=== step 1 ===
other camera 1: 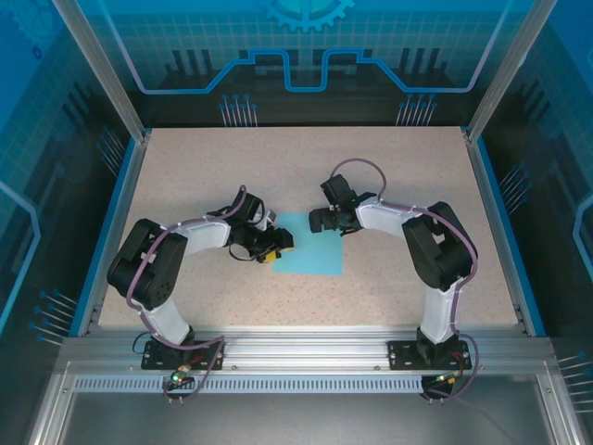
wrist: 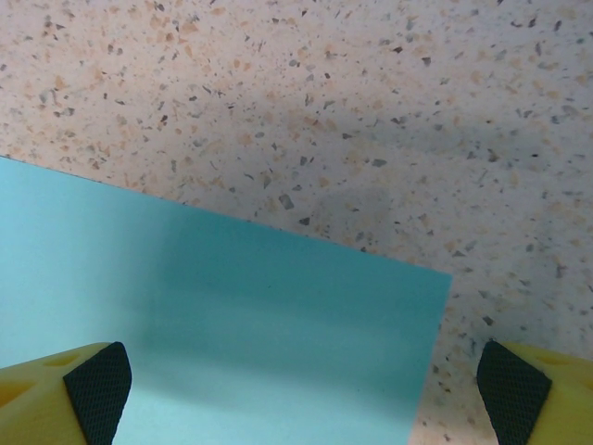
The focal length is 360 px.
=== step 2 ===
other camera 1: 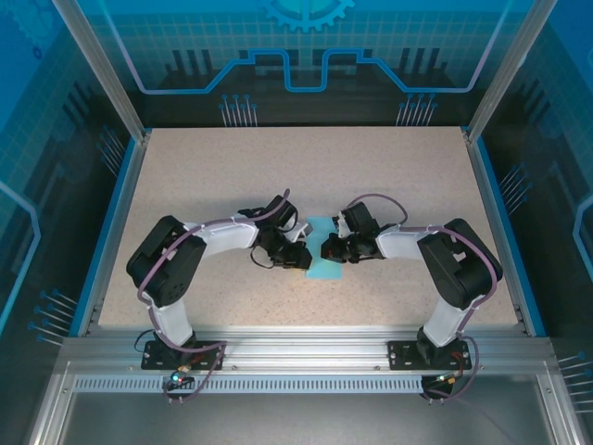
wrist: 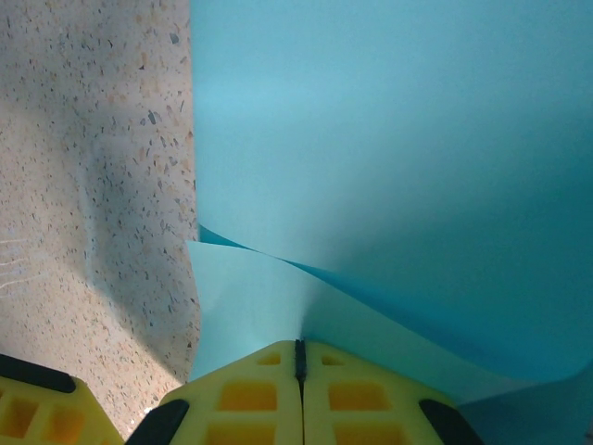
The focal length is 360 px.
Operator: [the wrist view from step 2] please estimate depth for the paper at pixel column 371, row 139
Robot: Around 72 mm.
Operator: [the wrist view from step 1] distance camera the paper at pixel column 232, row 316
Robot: Around 106 mm.
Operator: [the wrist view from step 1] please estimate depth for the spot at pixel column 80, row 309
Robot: Around 111 mm.
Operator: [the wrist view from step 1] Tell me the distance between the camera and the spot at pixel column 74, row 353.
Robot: Around 84 mm.
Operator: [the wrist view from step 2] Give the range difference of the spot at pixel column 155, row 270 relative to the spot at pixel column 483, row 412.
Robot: Around 68 mm.
